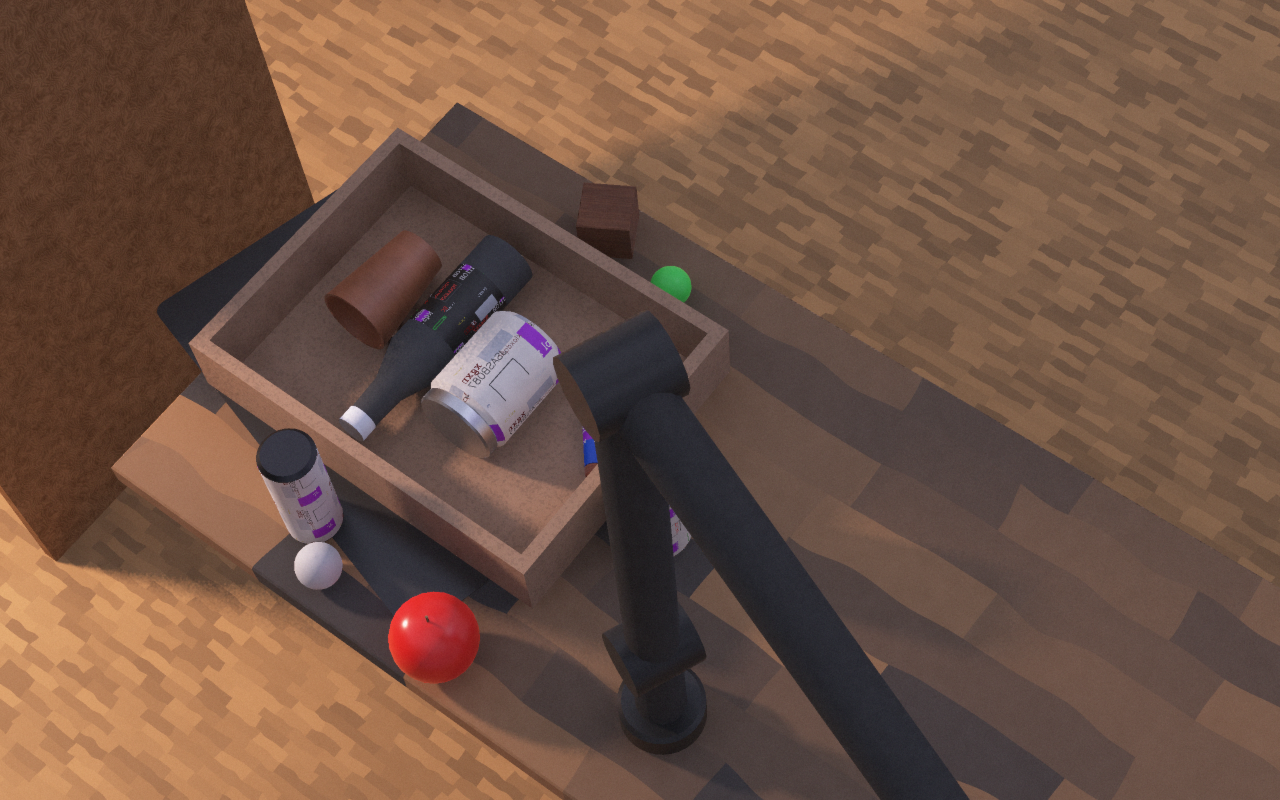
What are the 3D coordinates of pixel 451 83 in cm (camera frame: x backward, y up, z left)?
(-290.5, 44.7, 26.6)

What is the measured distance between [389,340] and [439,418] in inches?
5.32

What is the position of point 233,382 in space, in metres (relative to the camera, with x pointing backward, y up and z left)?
(-1.908, 0.016, 0.377)

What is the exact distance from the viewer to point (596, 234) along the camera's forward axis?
6.498 feet

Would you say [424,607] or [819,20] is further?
[819,20]

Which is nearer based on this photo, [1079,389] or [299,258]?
[299,258]

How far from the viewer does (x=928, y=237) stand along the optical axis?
2734 millimetres

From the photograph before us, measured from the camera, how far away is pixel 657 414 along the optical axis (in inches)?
48.51

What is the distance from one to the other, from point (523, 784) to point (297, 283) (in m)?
0.726

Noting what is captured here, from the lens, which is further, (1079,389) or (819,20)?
(819,20)

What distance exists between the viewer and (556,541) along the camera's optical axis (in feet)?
5.894

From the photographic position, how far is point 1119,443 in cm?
257.1

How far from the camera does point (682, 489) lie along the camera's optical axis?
1.235 meters

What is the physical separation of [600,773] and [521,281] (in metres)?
0.484

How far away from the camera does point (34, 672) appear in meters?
2.505

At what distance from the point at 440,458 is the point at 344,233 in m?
0.258

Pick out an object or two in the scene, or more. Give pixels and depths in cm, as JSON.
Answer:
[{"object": "ball", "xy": [318, 565], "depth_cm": 182.7}]

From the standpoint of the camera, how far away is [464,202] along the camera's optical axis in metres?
2.010
